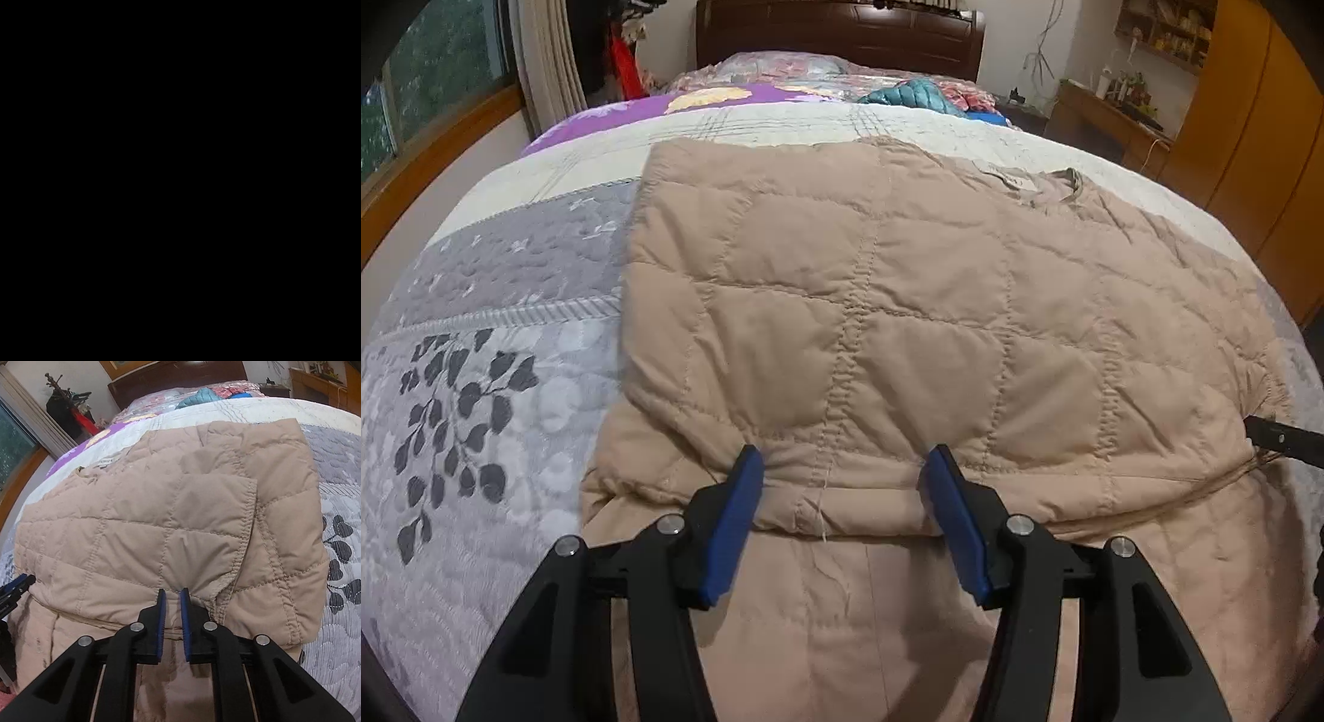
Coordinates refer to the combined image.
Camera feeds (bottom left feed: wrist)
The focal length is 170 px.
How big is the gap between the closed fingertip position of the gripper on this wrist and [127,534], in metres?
0.061

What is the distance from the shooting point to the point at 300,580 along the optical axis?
3.07 inches

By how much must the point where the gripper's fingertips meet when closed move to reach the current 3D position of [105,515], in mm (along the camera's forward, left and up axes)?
(19, 66, 67)

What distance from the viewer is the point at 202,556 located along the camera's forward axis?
10.4cm

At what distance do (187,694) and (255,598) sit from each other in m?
0.078

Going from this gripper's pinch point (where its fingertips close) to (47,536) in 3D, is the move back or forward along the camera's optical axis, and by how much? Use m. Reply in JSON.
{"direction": "forward", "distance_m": 0.043}

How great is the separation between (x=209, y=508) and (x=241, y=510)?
0.022 meters

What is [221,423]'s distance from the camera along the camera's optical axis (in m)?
0.180

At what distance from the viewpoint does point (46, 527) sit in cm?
18.0

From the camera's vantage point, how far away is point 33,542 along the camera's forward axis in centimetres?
18.0

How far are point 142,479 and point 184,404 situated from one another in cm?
111.6

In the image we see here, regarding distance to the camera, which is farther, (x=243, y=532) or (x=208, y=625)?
(x=243, y=532)

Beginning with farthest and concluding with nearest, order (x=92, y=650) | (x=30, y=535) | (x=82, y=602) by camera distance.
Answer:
(x=30, y=535)
(x=82, y=602)
(x=92, y=650)

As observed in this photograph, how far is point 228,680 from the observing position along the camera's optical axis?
0.142 feet

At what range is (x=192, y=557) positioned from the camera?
10.7 centimetres

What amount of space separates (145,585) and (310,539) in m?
0.112

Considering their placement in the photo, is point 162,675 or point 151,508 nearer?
point 162,675

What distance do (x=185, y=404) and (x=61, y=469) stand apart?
0.884 metres

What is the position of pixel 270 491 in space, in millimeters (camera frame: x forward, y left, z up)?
(99, -59, 34)

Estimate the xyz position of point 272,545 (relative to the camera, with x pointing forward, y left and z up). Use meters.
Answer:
(0.094, -0.056, -0.002)

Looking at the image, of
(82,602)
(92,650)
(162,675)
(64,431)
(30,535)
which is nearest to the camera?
(92,650)

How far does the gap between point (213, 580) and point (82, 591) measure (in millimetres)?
110

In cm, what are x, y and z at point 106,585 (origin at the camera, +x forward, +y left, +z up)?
(12.3, 5.9, -3.5)

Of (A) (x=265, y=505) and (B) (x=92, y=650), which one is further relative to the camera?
(A) (x=265, y=505)

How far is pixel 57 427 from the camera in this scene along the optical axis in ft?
3.797

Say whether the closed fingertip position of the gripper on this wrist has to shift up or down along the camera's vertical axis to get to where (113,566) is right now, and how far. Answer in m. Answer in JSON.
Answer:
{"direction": "up", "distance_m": 0.024}

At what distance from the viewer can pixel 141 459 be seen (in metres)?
0.218
